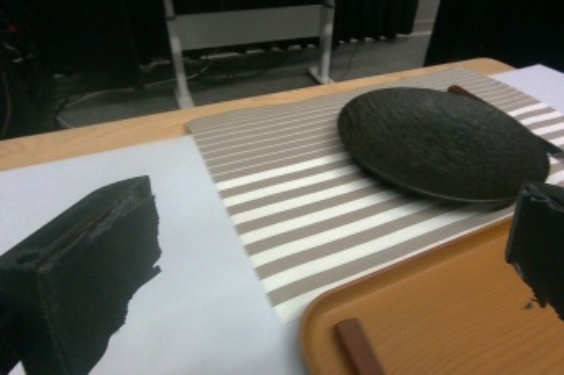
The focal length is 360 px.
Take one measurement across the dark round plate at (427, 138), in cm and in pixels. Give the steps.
True size ~ 20.1 cm
Edge pixels: (339, 124), (548, 166)
Size in the image = sqrt((548 - 339)**2 + (166 - 124)**2) = 213 px
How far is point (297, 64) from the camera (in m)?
2.213
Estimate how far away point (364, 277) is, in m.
0.236
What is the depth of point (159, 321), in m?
0.221
